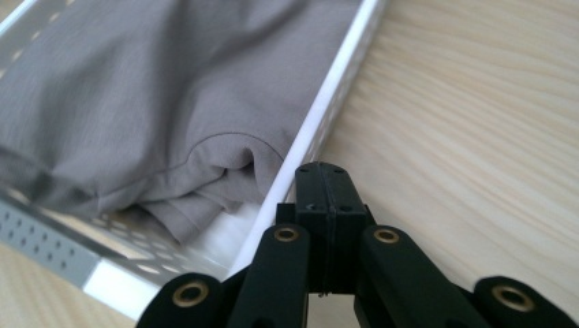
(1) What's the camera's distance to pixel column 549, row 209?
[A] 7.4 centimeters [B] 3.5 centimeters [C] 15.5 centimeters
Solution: [C] 15.5 centimeters
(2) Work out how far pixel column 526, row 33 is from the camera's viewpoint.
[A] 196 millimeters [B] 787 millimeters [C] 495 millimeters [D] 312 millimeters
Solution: [A] 196 millimeters
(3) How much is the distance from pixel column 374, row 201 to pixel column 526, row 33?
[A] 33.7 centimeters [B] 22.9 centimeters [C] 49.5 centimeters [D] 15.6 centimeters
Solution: [D] 15.6 centimeters
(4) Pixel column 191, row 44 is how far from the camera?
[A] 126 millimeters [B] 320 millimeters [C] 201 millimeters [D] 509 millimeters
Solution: [C] 201 millimeters
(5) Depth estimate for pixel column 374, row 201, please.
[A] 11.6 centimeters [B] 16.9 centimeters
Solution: [B] 16.9 centimeters
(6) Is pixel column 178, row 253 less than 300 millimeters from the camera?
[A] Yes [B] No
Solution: [A] Yes
